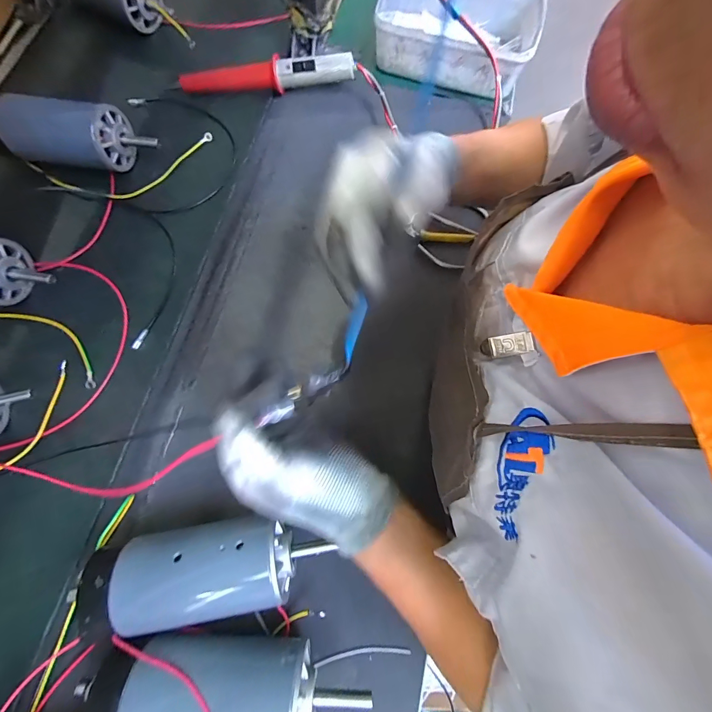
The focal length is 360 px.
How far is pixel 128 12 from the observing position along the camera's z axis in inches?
21.41

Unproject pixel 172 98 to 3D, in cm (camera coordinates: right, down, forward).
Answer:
(-27.0, -37.9, 52.9)

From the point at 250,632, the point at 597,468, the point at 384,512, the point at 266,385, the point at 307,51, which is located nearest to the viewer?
the point at 597,468

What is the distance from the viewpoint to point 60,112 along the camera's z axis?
0.45 metres

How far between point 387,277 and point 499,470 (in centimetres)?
12.5

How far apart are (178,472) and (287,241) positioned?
0.30 m

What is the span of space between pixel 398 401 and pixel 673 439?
0.30 meters

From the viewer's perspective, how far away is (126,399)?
395mm

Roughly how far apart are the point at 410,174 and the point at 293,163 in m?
0.33

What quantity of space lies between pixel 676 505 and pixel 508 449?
72 millimetres

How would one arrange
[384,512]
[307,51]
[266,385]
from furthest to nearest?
1. [307,51]
2. [266,385]
3. [384,512]

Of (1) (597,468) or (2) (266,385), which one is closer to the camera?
(1) (597,468)

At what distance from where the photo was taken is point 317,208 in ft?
1.53

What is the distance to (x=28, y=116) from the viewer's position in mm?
445

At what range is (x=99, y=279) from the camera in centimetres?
43.2

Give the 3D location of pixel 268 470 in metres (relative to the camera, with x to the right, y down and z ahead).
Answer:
(-0.057, 0.074, 0.232)

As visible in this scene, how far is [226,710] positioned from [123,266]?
451mm

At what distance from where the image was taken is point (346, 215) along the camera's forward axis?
22.3cm

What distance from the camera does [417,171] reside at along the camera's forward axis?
0.23 metres

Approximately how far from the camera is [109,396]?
39.7cm

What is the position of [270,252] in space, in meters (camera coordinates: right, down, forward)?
(-0.107, -0.131, 0.452)

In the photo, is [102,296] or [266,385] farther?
[102,296]

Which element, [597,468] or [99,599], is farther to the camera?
[99,599]
